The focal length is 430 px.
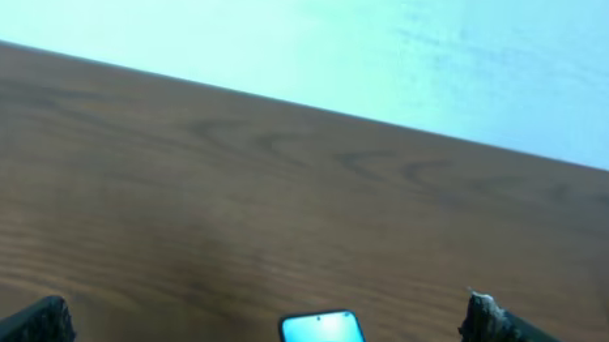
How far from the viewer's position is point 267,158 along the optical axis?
1.742 ft

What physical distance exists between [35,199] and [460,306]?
44.5 cm

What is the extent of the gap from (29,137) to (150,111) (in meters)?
0.14

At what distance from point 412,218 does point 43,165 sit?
0.42m

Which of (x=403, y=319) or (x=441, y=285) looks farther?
(x=441, y=285)

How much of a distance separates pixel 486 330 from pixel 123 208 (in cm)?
39.2

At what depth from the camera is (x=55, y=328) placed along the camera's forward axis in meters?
0.09

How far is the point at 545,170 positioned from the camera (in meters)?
0.69

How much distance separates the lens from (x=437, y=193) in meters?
0.57

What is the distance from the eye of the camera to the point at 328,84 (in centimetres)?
61.2

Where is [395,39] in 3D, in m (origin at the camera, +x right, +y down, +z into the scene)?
(0.118, -0.173, 0.570)

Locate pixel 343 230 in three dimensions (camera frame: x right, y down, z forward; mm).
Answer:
(42, 67, 481)

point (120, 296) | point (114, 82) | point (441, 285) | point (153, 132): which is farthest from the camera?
point (114, 82)

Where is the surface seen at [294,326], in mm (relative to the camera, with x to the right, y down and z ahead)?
(-9, 138, 374)

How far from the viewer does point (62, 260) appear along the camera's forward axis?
1.184ft

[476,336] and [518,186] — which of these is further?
[518,186]

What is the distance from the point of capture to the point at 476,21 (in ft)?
1.83

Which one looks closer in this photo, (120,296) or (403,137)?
(120,296)

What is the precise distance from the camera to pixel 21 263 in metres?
0.35

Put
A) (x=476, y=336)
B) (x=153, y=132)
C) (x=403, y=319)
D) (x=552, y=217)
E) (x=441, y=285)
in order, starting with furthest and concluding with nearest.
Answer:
(x=552, y=217), (x=153, y=132), (x=441, y=285), (x=403, y=319), (x=476, y=336)

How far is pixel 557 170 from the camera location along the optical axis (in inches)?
27.69

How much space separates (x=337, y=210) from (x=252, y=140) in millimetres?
144

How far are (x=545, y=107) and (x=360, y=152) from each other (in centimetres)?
29.5
